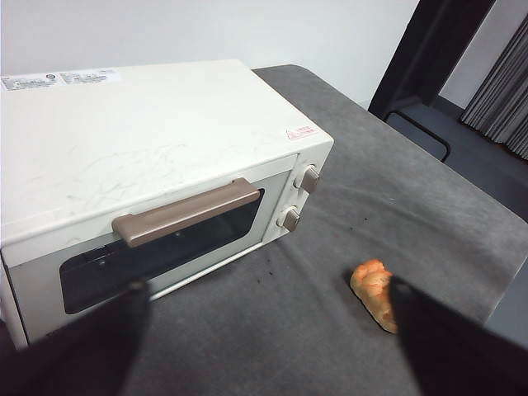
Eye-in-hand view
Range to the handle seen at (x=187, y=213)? Approximately 320 mm.
